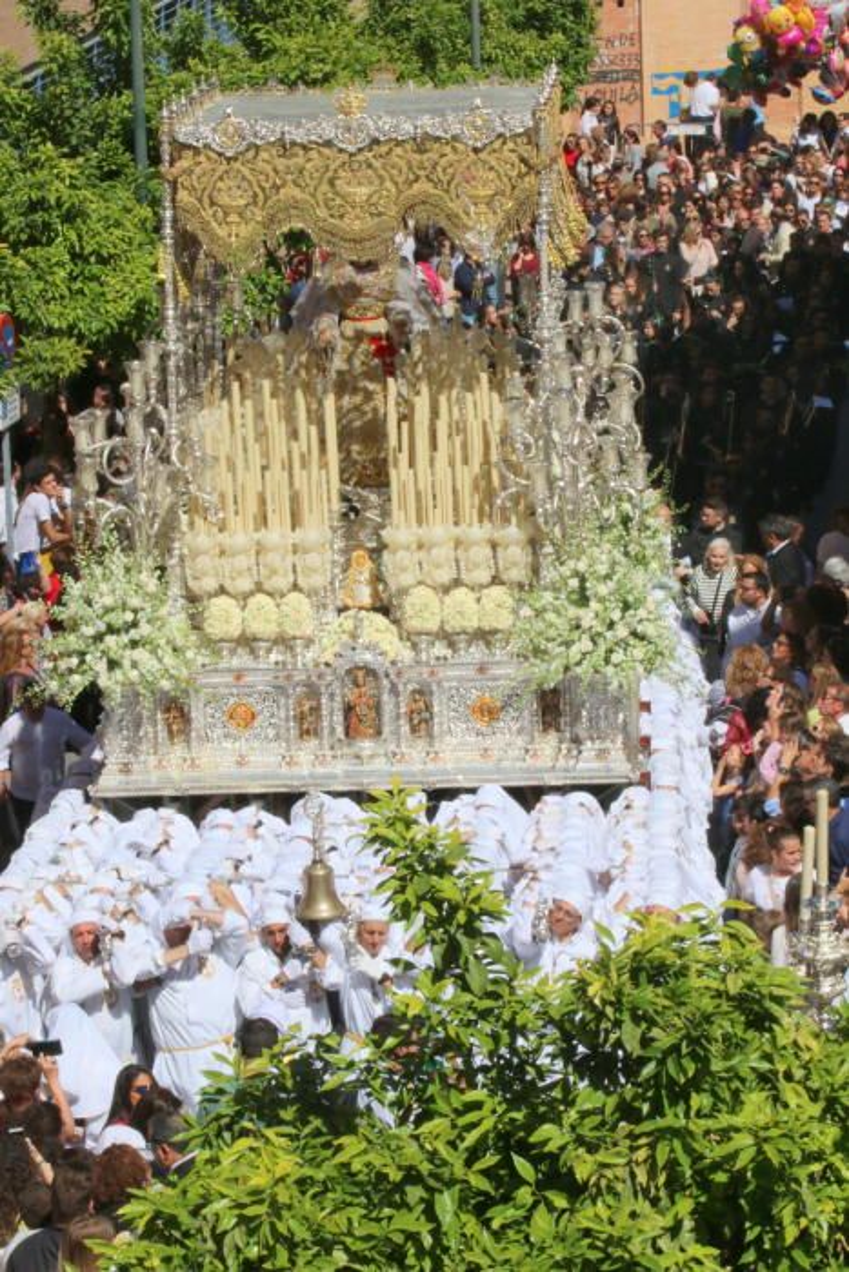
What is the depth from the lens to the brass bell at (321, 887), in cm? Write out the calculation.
Edges: (321, 857), (321, 926)
True size across the view: about 32.3 cm
Apparent size = 926 - 857 = 69 px
Focal length: about 3550 px
Distance from the camera = focal length * true size / apparent size = 3550 * 32.3 / 69 = 1661.8 cm
